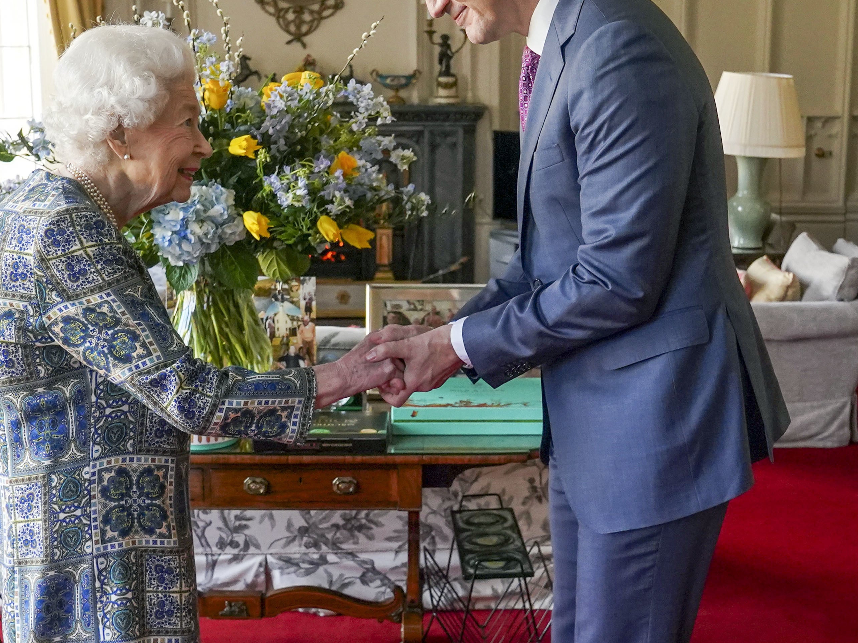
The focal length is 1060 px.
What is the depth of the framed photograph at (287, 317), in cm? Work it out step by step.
Opposite edges: (291, 279), (290, 367)
Actual size: about 20.5 cm
Apparent size = sqrt((291 - 290)^2 + (367 - 279)^2) = 88 px
Depth = focal length * actual size / apparent size = 1060 * 20.5 / 88 = 246.9 cm
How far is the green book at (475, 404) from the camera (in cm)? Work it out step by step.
Opposite edges: (391, 409), (542, 408)
Actual size: about 34.5 cm
Apparent size = sqrt((542 - 391)^2 + (409 - 408)^2) = 151 px
Depth = focal length * actual size / apparent size = 1060 * 34.5 / 151 = 242.2 cm
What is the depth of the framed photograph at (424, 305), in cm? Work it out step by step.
Opposite edges: (365, 286), (484, 286)
Actual size: about 29.7 cm
Apparent size = 484 - 365 = 119 px
Depth = focal length * actual size / apparent size = 1060 * 29.7 / 119 = 264.6 cm
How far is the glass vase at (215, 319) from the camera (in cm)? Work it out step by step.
Opposite edges: (173, 327), (263, 327)
Actual size: about 19.8 cm
Apparent size = 263 - 173 = 90 px
Depth = focal length * actual size / apparent size = 1060 * 19.8 / 90 = 233.2 cm
